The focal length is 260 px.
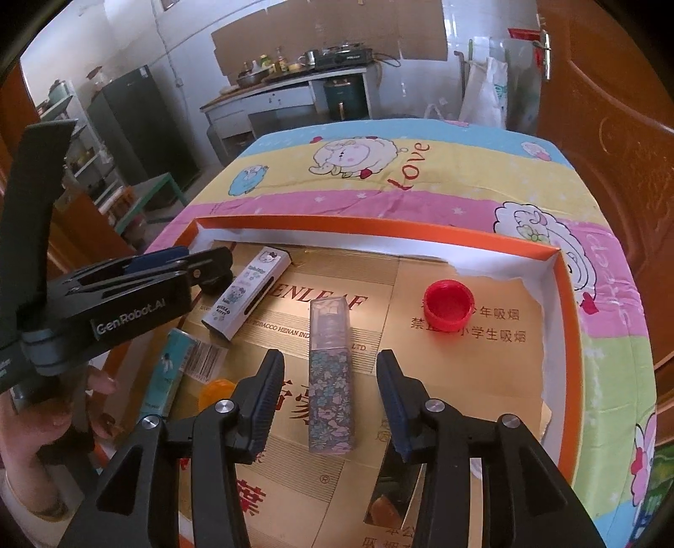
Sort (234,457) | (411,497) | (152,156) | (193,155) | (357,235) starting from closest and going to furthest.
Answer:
1. (234,457)
2. (411,497)
3. (357,235)
4. (152,156)
5. (193,155)

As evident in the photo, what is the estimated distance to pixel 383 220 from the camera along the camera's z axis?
15.8 centimetres

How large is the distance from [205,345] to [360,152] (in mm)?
272

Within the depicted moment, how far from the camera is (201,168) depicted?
2446 mm

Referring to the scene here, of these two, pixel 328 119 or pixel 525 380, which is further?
pixel 328 119

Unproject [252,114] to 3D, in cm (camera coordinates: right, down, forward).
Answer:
(-55.6, -120.8, 144.1)

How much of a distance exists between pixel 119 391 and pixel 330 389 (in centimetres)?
18.3

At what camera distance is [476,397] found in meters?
0.11

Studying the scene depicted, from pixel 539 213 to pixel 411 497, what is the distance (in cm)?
25.1

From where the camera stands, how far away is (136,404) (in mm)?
149

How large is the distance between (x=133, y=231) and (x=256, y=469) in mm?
2088

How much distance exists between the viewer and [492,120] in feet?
2.86

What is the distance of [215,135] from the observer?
175.6 centimetres

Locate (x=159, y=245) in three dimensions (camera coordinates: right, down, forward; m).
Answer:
(-0.216, -0.054, 0.269)

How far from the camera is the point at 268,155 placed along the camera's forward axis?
1.146ft

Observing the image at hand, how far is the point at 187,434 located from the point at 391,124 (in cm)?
42.9

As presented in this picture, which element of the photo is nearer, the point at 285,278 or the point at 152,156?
the point at 285,278

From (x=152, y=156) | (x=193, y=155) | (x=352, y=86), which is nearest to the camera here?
(x=352, y=86)

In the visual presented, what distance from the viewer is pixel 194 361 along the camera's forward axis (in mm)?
160

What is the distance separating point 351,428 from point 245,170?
0.36 metres

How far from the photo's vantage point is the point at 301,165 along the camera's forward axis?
0.30 metres

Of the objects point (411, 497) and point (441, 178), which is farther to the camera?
point (441, 178)

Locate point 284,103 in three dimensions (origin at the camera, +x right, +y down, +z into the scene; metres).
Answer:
(-0.301, -1.158, 1.311)
